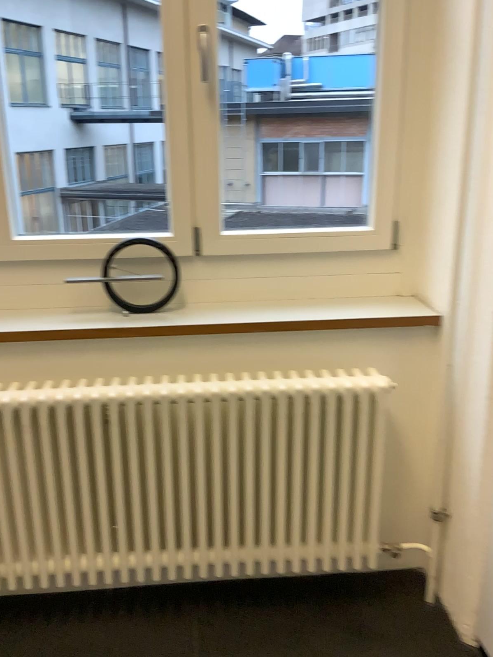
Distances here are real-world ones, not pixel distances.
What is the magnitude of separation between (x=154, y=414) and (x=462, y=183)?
1.05 m

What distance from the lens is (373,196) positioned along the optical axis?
2058 mm

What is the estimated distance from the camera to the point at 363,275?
2090mm

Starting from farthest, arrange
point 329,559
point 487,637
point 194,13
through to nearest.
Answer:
point 329,559 → point 194,13 → point 487,637

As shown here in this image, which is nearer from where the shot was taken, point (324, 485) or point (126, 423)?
point (126, 423)

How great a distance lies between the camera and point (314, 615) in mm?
1972

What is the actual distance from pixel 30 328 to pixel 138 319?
1.00ft

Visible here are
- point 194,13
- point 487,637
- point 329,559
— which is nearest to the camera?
point 487,637

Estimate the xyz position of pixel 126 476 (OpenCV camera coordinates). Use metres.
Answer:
(-0.34, 0.41, 1.83)

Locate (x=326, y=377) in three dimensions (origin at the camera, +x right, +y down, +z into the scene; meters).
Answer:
(0.23, 0.14, 1.90)

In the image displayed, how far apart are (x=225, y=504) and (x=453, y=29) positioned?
1425 mm

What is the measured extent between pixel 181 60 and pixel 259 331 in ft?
2.63

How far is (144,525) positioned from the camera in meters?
1.89

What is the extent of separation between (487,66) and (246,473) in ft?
3.93

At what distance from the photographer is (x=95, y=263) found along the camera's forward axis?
78.6 inches

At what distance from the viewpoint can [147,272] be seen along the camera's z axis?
199 centimetres

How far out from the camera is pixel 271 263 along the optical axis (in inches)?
80.5

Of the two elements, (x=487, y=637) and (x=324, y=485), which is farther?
(x=324, y=485)

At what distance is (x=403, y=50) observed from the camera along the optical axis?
1.89m

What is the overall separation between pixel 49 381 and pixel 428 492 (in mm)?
1156

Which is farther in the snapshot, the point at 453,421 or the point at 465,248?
the point at 453,421

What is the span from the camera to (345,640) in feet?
6.16

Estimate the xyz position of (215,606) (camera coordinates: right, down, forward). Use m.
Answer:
(-0.09, 0.85, 2.02)
